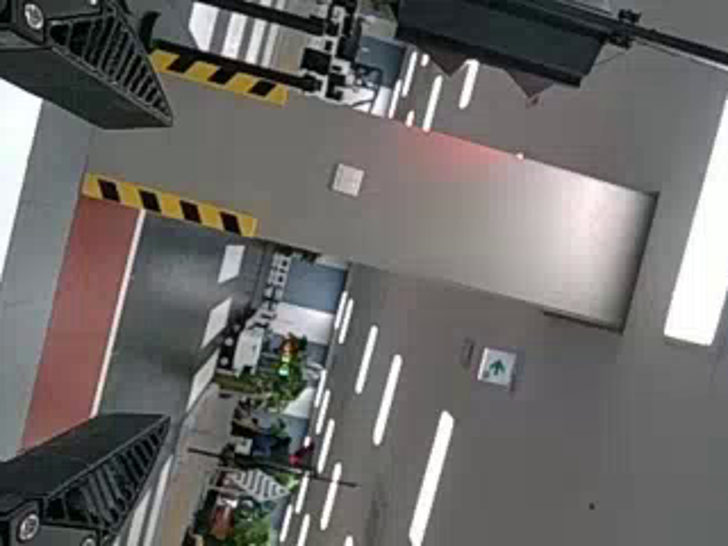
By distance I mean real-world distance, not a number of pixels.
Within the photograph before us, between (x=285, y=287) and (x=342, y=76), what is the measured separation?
3.235 m

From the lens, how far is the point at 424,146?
7.570 feet

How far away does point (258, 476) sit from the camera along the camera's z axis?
693.3 cm

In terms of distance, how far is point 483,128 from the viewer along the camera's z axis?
511.2cm

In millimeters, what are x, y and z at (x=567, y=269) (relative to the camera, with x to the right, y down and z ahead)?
(985, -17, 2405)

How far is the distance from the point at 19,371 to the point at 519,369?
2.790 meters

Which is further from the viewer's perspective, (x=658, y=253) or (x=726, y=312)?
(x=658, y=253)

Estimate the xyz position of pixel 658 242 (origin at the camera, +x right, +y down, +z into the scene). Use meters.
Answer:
(1.403, -0.147, 2.364)

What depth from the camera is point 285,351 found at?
6714 mm

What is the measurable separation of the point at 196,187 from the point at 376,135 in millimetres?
849

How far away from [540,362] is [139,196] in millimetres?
2452

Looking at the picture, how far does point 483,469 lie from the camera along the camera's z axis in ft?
11.128

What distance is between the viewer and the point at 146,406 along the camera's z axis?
3862mm

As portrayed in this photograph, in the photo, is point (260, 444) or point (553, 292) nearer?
point (553, 292)

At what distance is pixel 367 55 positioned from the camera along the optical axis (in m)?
7.198

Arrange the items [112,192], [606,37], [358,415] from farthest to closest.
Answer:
1. [358,415]
2. [112,192]
3. [606,37]

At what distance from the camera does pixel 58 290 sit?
2.696 m

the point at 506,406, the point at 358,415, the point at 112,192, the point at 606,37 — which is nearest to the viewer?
the point at 606,37

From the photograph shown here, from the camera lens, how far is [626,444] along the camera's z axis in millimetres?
2236

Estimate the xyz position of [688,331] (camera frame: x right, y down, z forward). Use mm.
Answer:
(1328, 238, 2034)

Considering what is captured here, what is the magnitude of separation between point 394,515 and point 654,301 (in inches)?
134.84

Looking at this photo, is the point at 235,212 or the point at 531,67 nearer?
the point at 531,67

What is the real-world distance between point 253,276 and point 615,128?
4778mm
